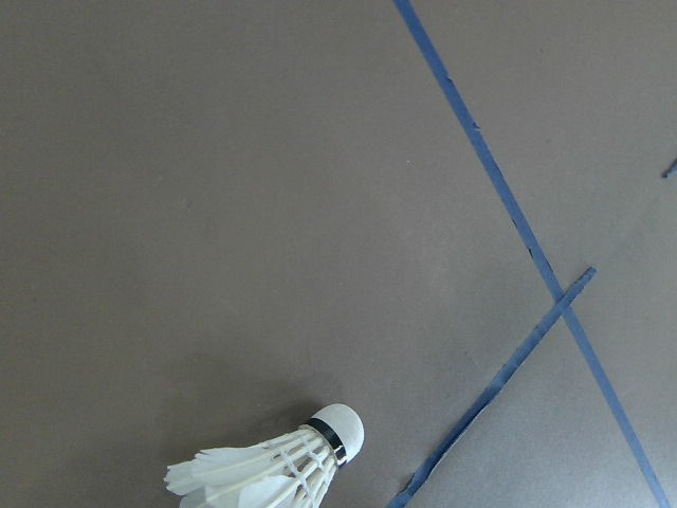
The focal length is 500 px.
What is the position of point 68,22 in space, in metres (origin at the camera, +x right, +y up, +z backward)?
(-0.107, 0.096, -0.197)

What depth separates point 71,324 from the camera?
200mm

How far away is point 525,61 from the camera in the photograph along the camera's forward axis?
0.316m

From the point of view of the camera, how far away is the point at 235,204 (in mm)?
231

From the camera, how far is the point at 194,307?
8.78 inches

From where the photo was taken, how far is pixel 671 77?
1.284ft

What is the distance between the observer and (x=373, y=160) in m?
0.265

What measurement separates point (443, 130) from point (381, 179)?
53 mm

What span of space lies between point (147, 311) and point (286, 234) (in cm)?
7.2

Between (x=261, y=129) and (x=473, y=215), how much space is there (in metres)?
0.137

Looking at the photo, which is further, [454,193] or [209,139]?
[454,193]

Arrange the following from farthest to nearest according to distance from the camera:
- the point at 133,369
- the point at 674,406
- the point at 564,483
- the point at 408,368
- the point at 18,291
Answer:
the point at 674,406, the point at 564,483, the point at 408,368, the point at 133,369, the point at 18,291

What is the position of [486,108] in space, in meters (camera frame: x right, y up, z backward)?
(0.090, 0.094, -0.301)

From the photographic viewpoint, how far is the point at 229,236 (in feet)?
0.753

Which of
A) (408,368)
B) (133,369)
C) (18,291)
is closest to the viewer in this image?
(18,291)

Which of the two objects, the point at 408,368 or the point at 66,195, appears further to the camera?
the point at 408,368

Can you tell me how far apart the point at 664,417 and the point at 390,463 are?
26.6cm

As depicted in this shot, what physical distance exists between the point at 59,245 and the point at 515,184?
0.255 meters

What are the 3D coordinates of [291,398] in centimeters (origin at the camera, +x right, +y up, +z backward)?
(-2.3, -6.7, -24.6)

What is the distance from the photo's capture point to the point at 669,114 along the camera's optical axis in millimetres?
391

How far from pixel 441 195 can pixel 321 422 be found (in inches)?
5.64

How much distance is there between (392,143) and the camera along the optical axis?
270mm

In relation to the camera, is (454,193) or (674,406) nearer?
(454,193)
